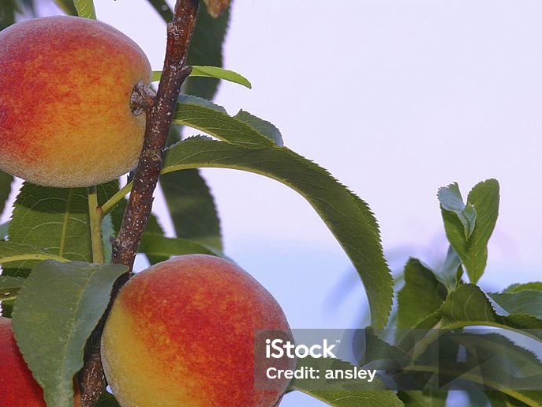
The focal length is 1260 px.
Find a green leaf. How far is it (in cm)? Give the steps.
Location: (316, 194)
Opposite edges: (192, 137), (392, 280)
Span in the image = √((392 − 192)² + (280 − 137)²) = 246 px
Physical span ≈ 8.7 cm
Depth = focal length × physical span / span in the image = 1260 × 8.7 / 246 = 44.6 cm
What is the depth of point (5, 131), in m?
0.41
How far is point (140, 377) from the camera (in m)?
0.41
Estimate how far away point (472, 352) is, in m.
0.53
